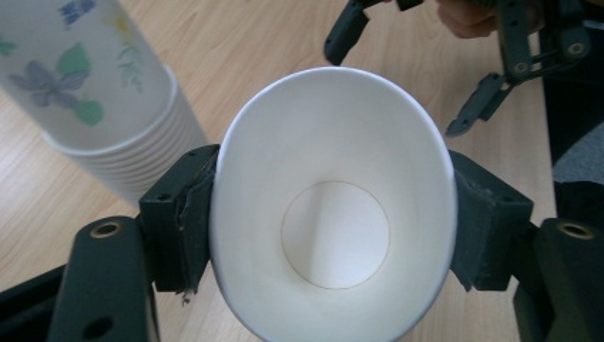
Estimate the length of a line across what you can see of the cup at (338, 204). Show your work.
Real size ~ 6.2 cm
Edges: (213, 202), (455, 206)
Apparent size = sqrt((455 - 213)**2 + (206 - 202)**2) = 242 px
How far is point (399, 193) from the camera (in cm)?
9.9
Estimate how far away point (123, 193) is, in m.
0.190
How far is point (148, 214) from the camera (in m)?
0.065
